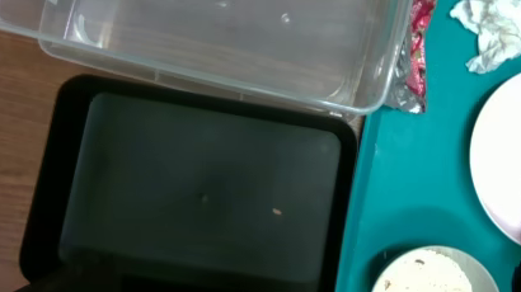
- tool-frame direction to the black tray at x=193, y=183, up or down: Down
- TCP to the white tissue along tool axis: 340 mm
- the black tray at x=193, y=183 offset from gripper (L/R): Left by 119 mm
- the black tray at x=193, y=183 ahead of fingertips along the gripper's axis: 262 mm
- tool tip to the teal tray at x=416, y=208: 334 mm
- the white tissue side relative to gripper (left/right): Right
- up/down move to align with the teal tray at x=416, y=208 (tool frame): Down by 181 mm
